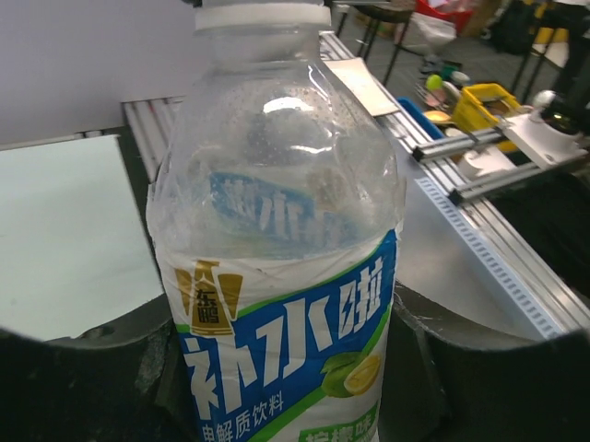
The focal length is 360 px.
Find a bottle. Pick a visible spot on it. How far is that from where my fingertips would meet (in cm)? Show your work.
Where the fingertips would meet: at (293, 266), depth ≈ 14.9 cm
Bottle: at (277, 239), depth ≈ 7.5 cm
Forward = object depth - fingertip depth = 7.5 - 14.9 = -7.4 cm
Right of the fingertips ≈ -0.3 cm
Down from the fingertips ≈ -1.4 cm
Straight-line distance = √(forward² + right² + down²) = √((-7.4)² + (-0.3)² + (-1.4)²) = 7.5 cm
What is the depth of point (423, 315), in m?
0.09
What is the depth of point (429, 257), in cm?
60.2
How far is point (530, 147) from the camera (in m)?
0.78
